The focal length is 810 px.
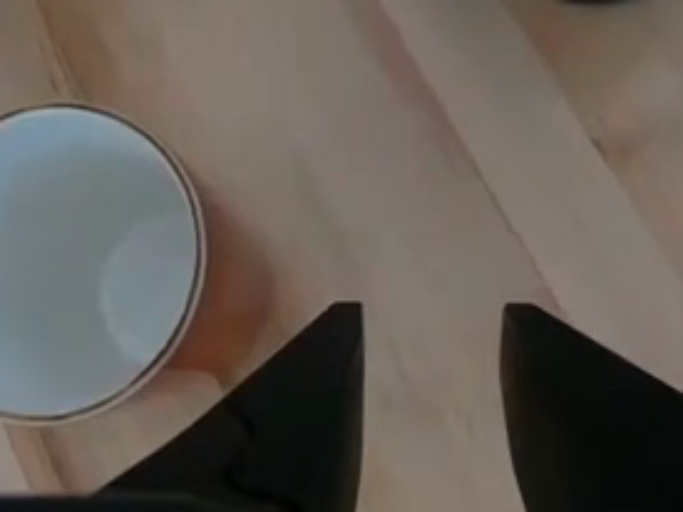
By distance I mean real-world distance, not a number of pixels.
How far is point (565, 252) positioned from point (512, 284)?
2.5 cm

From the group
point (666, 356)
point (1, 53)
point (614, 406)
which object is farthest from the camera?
point (1, 53)

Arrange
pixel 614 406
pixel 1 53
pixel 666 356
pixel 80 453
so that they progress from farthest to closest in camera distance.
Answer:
pixel 1 53, pixel 80 453, pixel 666 356, pixel 614 406

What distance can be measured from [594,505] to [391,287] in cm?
25.9

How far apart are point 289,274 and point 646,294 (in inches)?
5.73

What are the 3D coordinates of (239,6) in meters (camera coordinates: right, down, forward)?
(-0.046, -0.114, 0.362)

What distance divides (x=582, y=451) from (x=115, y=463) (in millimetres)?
296

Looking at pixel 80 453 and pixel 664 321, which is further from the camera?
pixel 80 453

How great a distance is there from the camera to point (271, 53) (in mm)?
356

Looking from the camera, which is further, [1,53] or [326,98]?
[1,53]

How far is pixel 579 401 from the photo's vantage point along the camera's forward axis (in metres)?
0.08

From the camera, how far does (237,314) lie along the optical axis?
0.34 meters

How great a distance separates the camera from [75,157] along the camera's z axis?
0.24m

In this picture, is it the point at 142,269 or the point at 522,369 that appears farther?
the point at 142,269

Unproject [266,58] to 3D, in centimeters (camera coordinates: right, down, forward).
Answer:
(-3.3, -8.8, 35.7)

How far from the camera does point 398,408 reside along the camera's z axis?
0.33 metres

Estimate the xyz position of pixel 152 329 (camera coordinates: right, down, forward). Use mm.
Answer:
(-76, 29, 330)

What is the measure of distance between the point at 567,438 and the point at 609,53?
0.29 meters

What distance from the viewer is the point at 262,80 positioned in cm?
35.5

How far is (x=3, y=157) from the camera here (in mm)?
241

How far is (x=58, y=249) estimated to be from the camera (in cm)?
24.0

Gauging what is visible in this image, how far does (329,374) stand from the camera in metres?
0.08
